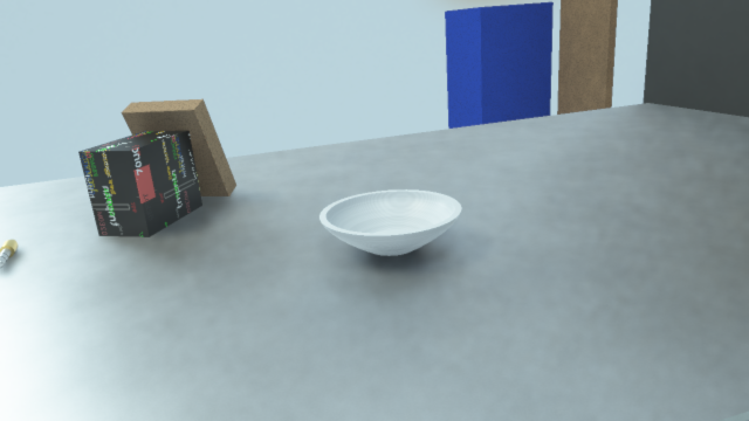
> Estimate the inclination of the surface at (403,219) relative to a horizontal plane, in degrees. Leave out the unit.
36
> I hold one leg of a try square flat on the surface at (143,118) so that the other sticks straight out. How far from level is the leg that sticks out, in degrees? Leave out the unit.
20
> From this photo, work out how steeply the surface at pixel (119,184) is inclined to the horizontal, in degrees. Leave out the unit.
90
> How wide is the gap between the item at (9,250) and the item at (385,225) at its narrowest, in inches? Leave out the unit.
9.6
